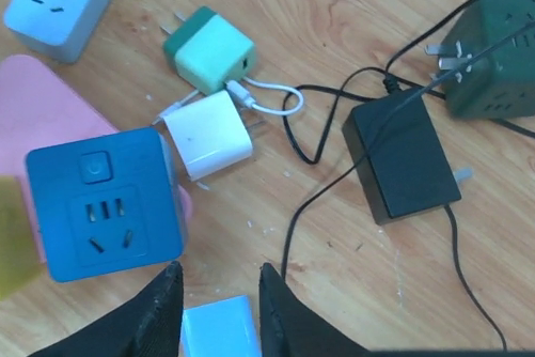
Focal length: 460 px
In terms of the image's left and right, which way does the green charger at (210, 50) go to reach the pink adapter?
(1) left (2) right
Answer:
(1) left
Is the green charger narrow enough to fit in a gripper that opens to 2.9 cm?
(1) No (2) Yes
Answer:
(1) No
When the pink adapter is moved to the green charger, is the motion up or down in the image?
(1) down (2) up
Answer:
(2) up
